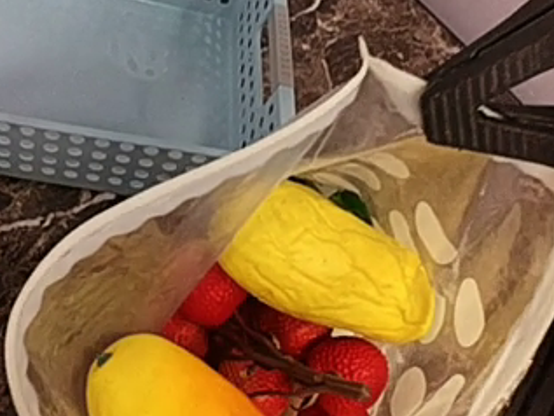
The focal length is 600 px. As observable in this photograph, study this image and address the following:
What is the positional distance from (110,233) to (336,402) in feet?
0.507

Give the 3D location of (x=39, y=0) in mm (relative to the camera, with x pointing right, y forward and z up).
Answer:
(-197, 445, 166)

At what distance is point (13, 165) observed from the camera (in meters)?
0.357

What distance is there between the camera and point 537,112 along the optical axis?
0.165 metres

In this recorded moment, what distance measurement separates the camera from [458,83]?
148 millimetres

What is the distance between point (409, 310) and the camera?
0.244 m

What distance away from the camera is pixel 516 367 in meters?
0.159

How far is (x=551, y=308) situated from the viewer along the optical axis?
6.36 inches

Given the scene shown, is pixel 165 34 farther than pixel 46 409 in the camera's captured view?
Yes

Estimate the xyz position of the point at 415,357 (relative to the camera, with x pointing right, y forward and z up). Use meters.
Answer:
(0.064, 0.270, -0.070)

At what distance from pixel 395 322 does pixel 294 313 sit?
0.140 feet

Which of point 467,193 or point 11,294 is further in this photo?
point 11,294

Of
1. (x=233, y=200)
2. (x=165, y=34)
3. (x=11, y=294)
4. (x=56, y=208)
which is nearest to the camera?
(x=233, y=200)

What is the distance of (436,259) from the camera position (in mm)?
244

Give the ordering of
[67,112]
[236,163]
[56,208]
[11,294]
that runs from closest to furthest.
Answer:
1. [236,163]
2. [11,294]
3. [56,208]
4. [67,112]

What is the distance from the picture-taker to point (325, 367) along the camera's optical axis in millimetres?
260

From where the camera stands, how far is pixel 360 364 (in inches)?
10.29

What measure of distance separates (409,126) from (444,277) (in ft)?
0.325

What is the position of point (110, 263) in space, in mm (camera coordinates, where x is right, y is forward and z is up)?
(-49, 172, -17)

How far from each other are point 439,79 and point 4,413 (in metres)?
0.300

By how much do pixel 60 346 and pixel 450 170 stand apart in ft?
0.481

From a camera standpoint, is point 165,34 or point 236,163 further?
point 165,34

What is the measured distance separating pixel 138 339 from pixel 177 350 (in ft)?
0.048
